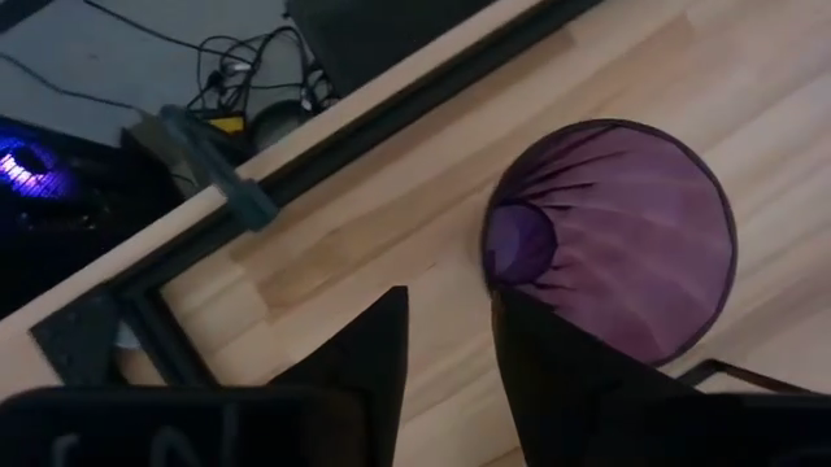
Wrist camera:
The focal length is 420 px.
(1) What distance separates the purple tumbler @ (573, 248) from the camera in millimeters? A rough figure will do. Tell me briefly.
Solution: The depth of the purple tumbler @ (573, 248) is 273 mm.
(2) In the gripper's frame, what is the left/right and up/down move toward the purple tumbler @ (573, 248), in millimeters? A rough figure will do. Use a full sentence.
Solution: It's 90 mm to the right and 44 mm down in the gripper's frame.
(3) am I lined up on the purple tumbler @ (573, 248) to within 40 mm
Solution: no
